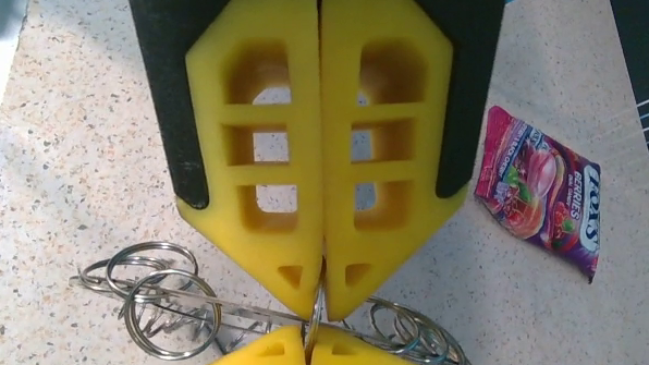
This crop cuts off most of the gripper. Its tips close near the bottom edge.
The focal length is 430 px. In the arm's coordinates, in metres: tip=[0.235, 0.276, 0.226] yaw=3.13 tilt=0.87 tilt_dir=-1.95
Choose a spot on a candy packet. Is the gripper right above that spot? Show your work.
Candy packet: pixel (538, 187)
Going straight down, the gripper lands at: (184, 351)
Gap right in the image ≈ 0.321 m
Gap up in the image ≈ 0.148 m
Image right, in the arm's axes = (cos(yaw), sin(yaw)) = (cos(3.13), sin(3.13)) = (-1.000, 0.012)
Image up, in the arm's axes = (-sin(yaw), cos(yaw)) = (-0.012, -1.000)
Move = gap right * image right + gap up * image up = 0.321 * (-1.000, 0.012) + 0.148 * (-0.012, -1.000) = (-0.323, -0.144) m
Target = tip + move = (0.235, 0.276) + (-0.323, -0.144) = (-0.088, 0.132) m
Length of the move = sqrt((-0.323)^2 + (-0.144)^2) = 0.354 m
Lined up (within 0.02 m)? 0.354 >= 0.02, so no
